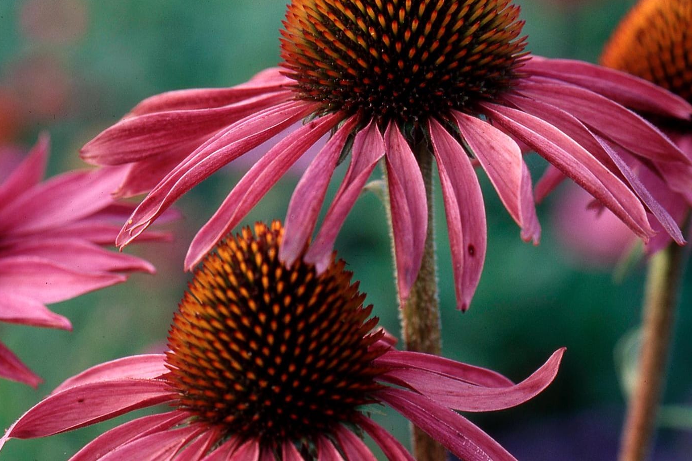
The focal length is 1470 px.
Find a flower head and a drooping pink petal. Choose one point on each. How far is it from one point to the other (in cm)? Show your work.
Flower head: at (275, 373), depth ≈ 20.4 cm
Drooping pink petal: at (212, 162), depth ≈ 20.3 cm
Offset in the image plane ≈ 3.1 cm
Depth offset = 20.4 - 20.3 = 0.1 cm
Total distance = √(offset in the image plane² + depth offset²) = √(3.1² + 0.1²) = 3.1 cm
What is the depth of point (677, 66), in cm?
27.0
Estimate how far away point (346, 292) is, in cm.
21.0
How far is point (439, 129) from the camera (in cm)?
20.9
